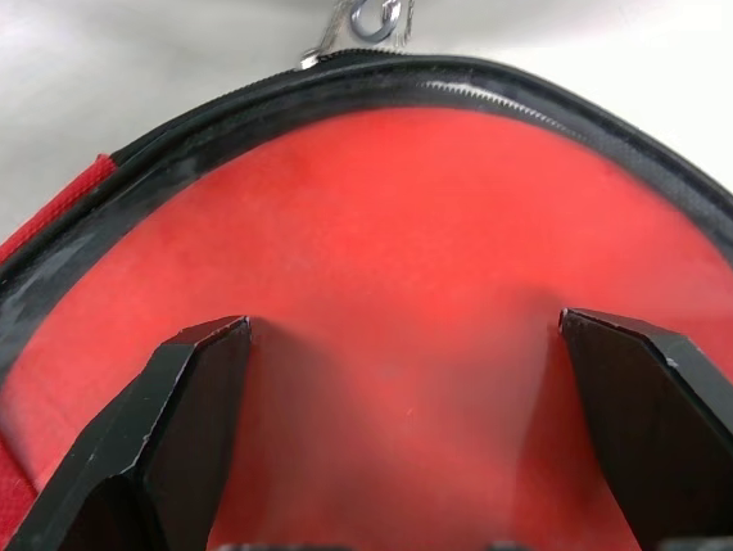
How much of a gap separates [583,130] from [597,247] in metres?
0.032

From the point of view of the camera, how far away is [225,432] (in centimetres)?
8.5

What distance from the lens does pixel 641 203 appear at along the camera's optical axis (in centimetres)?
12.4

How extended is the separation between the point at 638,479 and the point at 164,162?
107 mm

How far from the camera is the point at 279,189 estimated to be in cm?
11.2

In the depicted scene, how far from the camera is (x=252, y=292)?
0.105 metres

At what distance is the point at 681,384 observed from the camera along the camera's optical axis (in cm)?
7.0

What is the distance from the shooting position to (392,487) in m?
0.092

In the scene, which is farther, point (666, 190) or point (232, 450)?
point (666, 190)

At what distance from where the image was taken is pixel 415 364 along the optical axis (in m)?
0.103

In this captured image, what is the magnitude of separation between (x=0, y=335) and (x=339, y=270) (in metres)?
0.066

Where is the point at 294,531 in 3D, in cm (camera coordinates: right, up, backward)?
(-1.2, -4.4, -8.6)

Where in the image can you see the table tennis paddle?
(417, 301)

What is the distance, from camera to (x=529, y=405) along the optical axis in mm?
100

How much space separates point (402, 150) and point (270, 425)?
0.068 m

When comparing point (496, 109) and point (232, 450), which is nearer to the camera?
point (232, 450)

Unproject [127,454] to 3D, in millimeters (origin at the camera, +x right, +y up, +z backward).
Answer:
(-28, -21, -59)
